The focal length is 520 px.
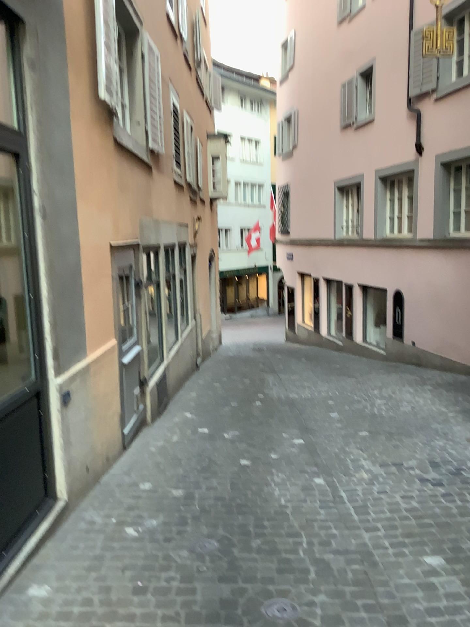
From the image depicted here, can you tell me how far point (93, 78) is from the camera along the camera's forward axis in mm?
4297

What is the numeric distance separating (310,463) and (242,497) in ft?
3.16

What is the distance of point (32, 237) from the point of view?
321 centimetres

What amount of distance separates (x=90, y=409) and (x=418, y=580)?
260 cm

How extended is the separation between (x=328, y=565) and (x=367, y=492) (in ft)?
3.76

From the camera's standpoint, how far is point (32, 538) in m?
3.05

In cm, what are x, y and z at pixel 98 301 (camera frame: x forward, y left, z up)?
(432, 115, 9)

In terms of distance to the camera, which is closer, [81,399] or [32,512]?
[32,512]

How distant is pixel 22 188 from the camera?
124 inches

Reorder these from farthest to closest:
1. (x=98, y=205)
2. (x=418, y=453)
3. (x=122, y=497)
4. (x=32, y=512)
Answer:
1. (x=418, y=453)
2. (x=98, y=205)
3. (x=122, y=497)
4. (x=32, y=512)

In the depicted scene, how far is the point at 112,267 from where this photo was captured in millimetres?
4875

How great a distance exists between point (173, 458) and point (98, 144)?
2838 millimetres

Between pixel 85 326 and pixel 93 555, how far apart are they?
1679 mm

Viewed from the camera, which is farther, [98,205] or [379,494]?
[98,205]

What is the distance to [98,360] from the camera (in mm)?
4289

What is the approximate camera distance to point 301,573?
9.36ft

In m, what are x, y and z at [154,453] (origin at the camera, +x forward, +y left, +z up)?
(4.90, 0.77, -1.33)

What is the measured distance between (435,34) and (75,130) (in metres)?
3.16

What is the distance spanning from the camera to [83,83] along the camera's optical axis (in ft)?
13.5

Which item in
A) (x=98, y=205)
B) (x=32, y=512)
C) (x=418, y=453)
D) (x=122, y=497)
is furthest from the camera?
(x=418, y=453)

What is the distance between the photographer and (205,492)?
13.1 feet

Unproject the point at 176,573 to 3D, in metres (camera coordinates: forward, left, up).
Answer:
(2.85, 0.33, -1.43)
